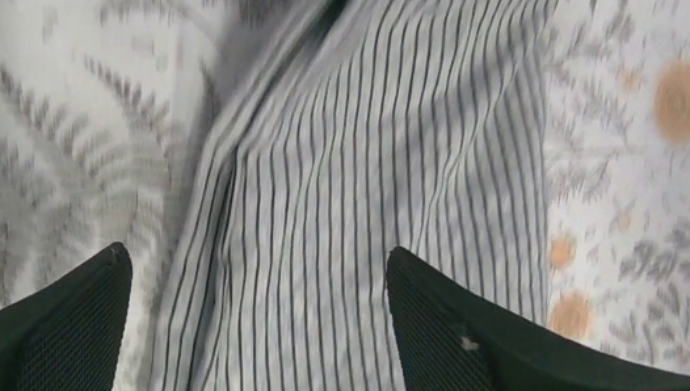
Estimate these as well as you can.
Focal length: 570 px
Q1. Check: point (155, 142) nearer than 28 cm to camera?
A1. yes

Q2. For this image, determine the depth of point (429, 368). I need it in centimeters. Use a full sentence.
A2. The range from the camera to point (429, 368) is 11.5 cm.

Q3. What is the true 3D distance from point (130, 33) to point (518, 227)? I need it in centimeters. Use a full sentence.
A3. The estimated distance from point (518, 227) to point (130, 33) is 19.9 cm.

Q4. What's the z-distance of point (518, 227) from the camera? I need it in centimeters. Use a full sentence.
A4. In this image, the depth of point (518, 227) is roughly 28.7 cm.

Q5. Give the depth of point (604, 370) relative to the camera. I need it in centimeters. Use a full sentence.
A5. The photo places point (604, 370) at a depth of 7.7 cm.

